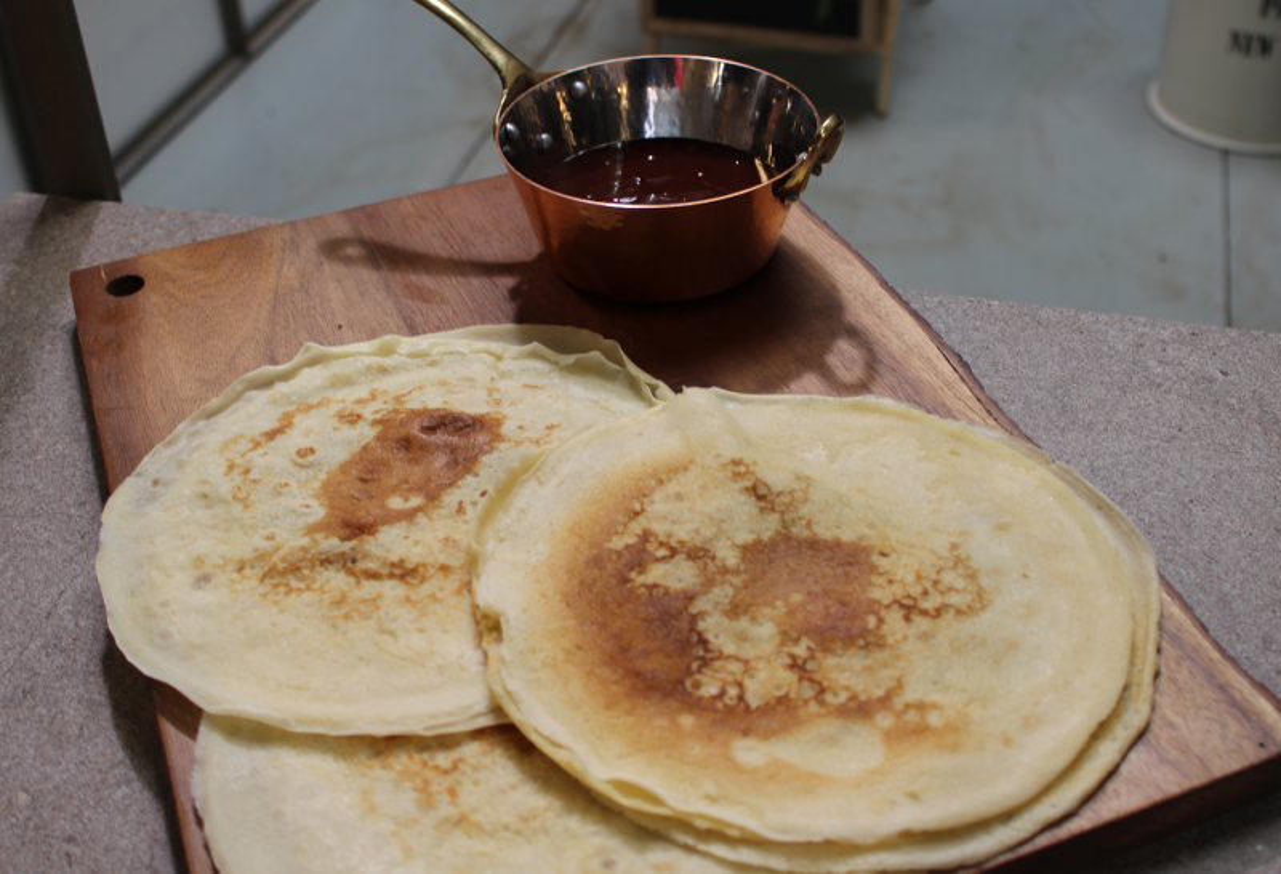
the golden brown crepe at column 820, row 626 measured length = 0.26 metres.
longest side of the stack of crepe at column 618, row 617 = 0.41 metres.
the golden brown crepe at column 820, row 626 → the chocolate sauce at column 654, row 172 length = 0.27 metres.
